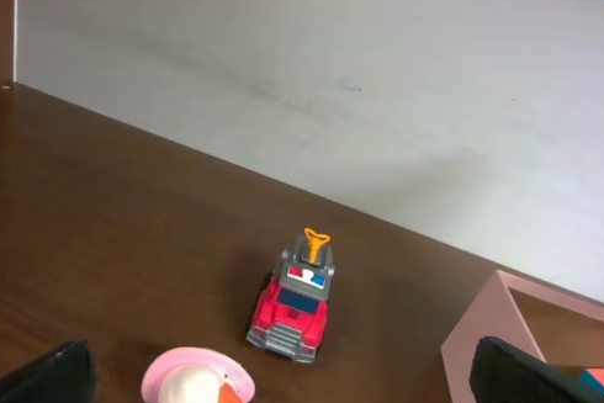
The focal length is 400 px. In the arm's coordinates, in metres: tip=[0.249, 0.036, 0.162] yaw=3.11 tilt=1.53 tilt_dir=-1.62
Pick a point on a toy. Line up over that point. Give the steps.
Toy: at (286, 328)
Going straight down, the gripper lands: below the image
Offset right in the image ≈ 0.046 m
Offset up in the image ≈ 0.162 m
Image right, in the arm's axes = (cos(yaw), sin(yaw)) = (cos(3.11), sin(3.11)) = (-1.000, 0.032)
Image up, in the arm's axes = (-sin(yaw), cos(yaw)) = (-0.032, -1.000)
Move = offset right × image right + offset up × image up = 0.046 × (-1.000, 0.032) + 0.162 × (-0.032, -1.000) = (-0.051, -0.161) m
Goal = tip + move = (0.249, 0.036) + (-0.051, -0.161) = (0.198, -0.125) m
Distance to move = √((-0.051)² + (-0.161)²) = 0.169 m
Lined up before the move (within 0.02 m)? 0.169 ≥ 0.02, so no
